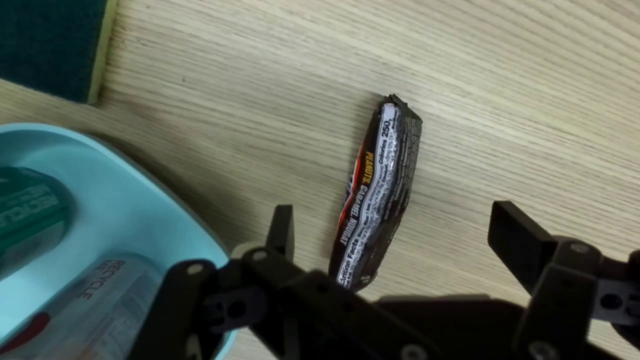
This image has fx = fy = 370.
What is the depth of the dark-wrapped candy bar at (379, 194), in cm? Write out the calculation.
Real span: about 3.7 cm
Edges: (348, 185), (408, 203)
Span in pixels = sqrt((408 - 348)^2 + (203 - 185)^2) = 63 px
Distance = focal length * real span / span in pixels = 370 * 3.7 / 63 = 21.7 cm
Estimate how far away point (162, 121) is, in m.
0.21
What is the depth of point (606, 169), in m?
0.23
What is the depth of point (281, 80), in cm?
21.0
